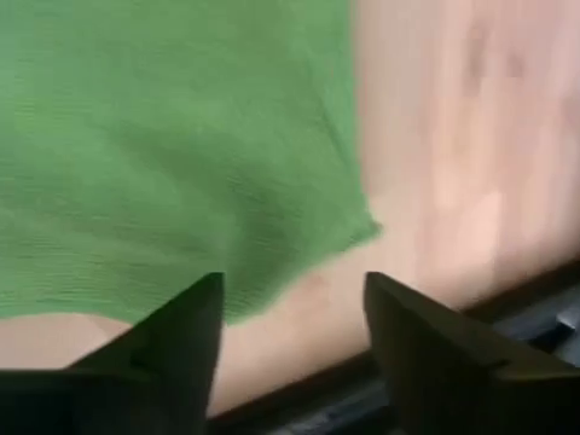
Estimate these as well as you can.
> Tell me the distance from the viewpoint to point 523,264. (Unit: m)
The distance between the lens and point 523,264 is 0.22 meters.
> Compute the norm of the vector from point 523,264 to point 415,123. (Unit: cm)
Going straight from point 523,264 to point 415,123 covers 12 centimeters.
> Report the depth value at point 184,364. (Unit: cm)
The estimated depth of point 184,364 from the camera is 7 centimeters.
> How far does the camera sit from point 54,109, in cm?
The camera is separated from point 54,109 by 11 centimeters.
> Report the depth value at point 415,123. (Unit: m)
In camera coordinates, point 415,123 has a depth of 0.15 meters.
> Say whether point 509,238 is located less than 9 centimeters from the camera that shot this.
No
